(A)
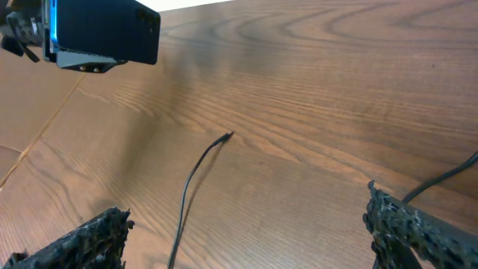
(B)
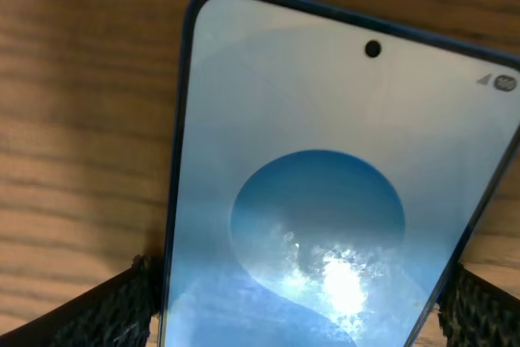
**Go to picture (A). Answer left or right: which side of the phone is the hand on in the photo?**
right

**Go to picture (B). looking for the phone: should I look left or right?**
right

